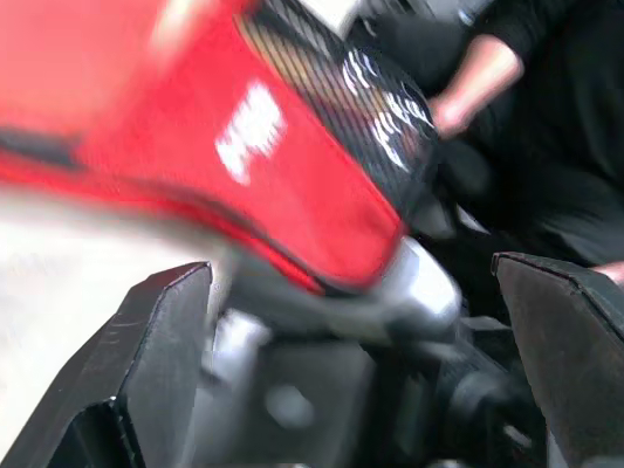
Where along the depth axis is the spot at pixel <26, 308>, counting from the camera? Answer in cm.

13.7

distance camera the spot at pixel <537, 56>
Answer in cm.

81.0

does the spot at pixel <362, 125> sit further than 30 cm away from the lens
Reply YES or NO.

NO

As seen in the photo, which lies farther from the camera: the spot at pixel <525, 298> or the spot at pixel <610, 321>?

spot at pixel <525, 298>

Please identify which of the spot at pixel <254, 8> and the spot at pixel <546, 389> is nearest the camera.

spot at pixel <546, 389>

what is distance between the spot at pixel <525, 298> and the spot at pixel <362, 125>
Answer in cm.

11.5

